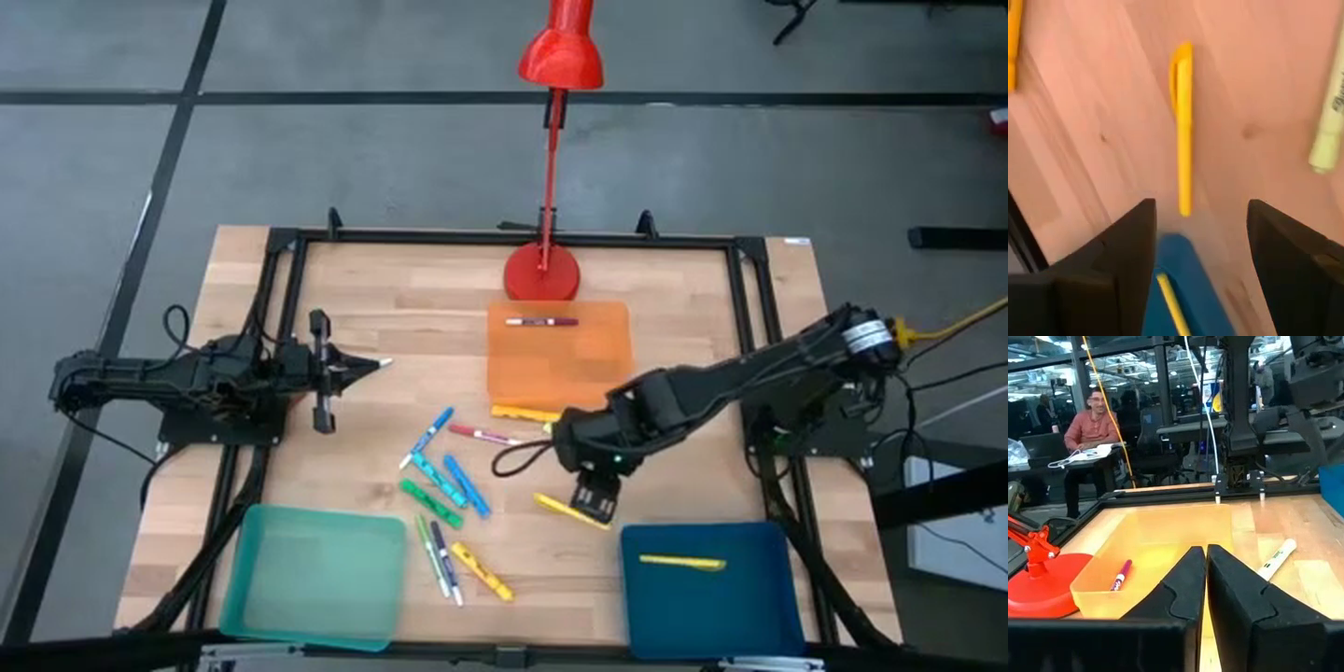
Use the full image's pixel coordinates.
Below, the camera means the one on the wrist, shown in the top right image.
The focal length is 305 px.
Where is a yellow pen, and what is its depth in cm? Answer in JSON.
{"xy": [1183, 126], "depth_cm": 23.7}
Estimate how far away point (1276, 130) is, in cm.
22.9
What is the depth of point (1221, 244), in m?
0.264
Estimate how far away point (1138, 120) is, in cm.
25.3
